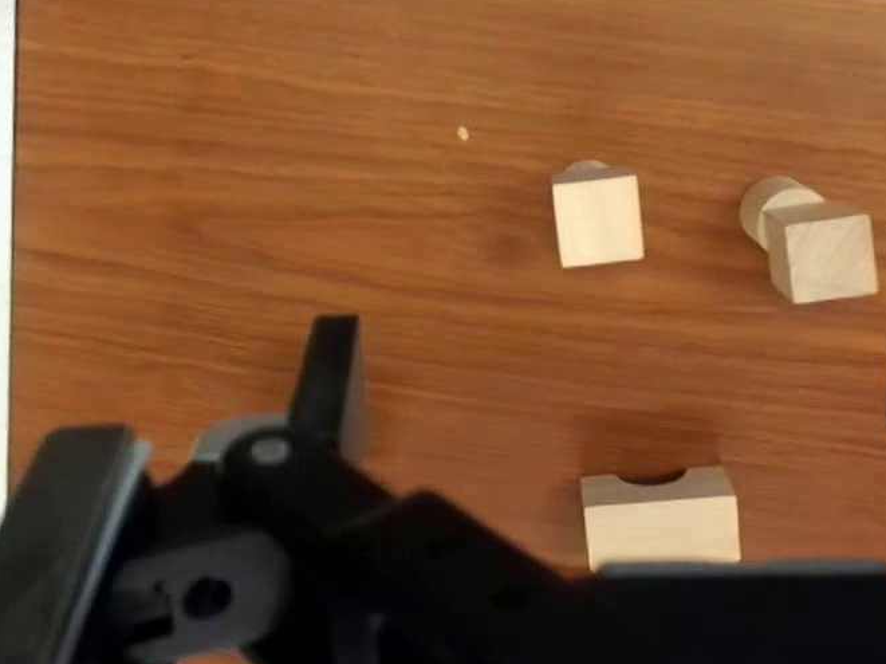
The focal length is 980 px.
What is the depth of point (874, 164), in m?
0.40
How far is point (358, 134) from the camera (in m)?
0.41
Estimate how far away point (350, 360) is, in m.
0.14
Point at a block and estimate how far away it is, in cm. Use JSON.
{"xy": [654, 523], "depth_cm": 41.4}
